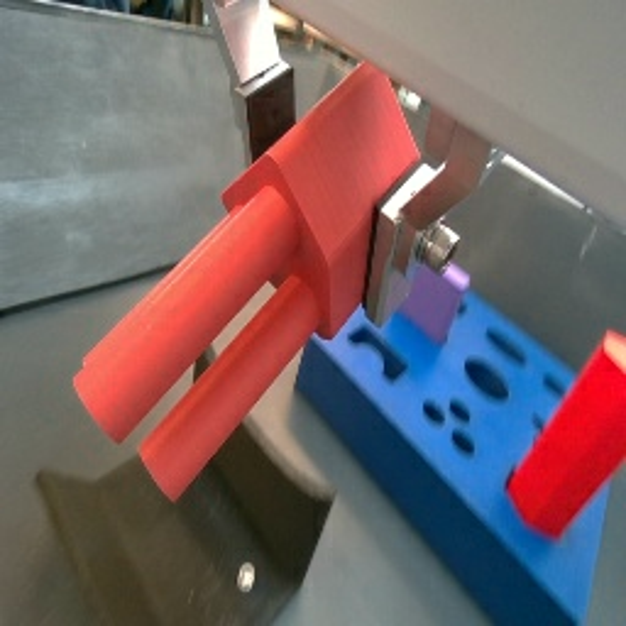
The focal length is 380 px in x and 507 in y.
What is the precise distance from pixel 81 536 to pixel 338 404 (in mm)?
190

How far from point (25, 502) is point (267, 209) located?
22.2 centimetres

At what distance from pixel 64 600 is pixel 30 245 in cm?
22.7

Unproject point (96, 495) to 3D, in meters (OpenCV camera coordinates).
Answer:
(-0.129, 0.084, 0.232)

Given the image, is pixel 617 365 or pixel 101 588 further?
pixel 617 365

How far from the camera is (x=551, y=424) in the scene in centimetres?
24.5

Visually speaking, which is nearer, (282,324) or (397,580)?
(282,324)

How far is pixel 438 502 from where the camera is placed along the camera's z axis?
26.8 cm

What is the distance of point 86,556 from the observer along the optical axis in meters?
0.19

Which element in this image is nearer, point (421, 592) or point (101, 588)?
point (101, 588)

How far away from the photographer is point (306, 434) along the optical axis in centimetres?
32.0

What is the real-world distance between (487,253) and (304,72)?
13.62 inches

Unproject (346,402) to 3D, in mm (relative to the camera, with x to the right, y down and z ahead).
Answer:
(33, 55, 311)

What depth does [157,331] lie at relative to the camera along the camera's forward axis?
0.10m

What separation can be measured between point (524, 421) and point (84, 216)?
0.42 m

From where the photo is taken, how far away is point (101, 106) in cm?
38.1

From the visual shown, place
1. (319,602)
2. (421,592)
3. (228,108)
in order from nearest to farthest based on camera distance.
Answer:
(319,602)
(421,592)
(228,108)

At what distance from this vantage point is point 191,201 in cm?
43.3

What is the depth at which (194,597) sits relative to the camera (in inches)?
8.43

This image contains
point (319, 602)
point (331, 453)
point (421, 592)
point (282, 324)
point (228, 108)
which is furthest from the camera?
point (228, 108)

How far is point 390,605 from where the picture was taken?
0.25 metres

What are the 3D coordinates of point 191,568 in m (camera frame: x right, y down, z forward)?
(-0.067, 0.113, 0.223)

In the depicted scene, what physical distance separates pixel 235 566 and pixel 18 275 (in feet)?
0.84
